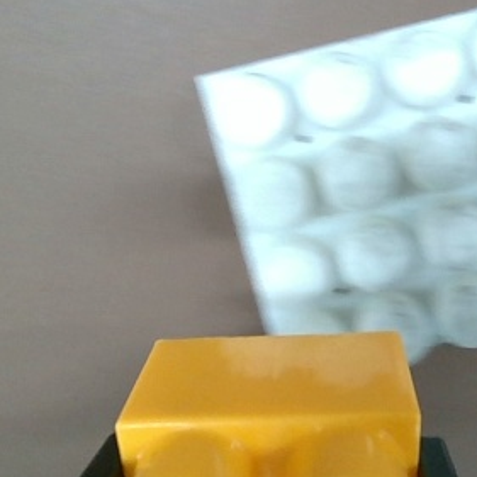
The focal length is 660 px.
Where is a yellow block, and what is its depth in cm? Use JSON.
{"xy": [272, 438], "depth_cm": 13.2}
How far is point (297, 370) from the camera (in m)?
0.148
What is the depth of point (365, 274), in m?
0.253
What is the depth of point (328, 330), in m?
0.258
